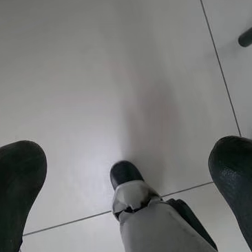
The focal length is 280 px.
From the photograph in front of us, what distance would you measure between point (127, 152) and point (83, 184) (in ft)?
0.41

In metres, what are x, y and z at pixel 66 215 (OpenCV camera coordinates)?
(-0.136, 0.204, 0.628)

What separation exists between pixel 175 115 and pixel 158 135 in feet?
0.20

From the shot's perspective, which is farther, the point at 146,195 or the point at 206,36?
the point at 206,36

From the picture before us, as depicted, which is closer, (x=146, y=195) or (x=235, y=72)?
(x=146, y=195)

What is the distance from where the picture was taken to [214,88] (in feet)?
2.13

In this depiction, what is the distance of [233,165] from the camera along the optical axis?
0.285ft

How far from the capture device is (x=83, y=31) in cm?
63.9

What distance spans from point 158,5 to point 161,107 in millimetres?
232

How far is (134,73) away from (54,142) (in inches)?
9.39

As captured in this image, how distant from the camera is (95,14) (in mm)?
643

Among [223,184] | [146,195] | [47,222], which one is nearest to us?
[223,184]

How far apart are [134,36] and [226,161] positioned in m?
0.59

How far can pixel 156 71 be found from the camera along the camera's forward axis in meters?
0.65

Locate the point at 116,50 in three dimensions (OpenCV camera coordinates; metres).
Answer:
(-0.023, -0.169, 0.641)

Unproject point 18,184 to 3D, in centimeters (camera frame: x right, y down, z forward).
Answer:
(-3.0, 1.6, 7.6)

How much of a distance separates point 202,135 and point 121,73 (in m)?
0.23

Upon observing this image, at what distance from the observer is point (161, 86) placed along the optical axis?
645 millimetres

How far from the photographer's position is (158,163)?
644mm

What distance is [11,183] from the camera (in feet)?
0.24

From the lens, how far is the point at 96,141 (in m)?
0.64

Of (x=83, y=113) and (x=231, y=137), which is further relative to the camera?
(x=83, y=113)

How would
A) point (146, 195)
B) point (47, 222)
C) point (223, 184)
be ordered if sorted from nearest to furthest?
point (223, 184) < point (146, 195) < point (47, 222)
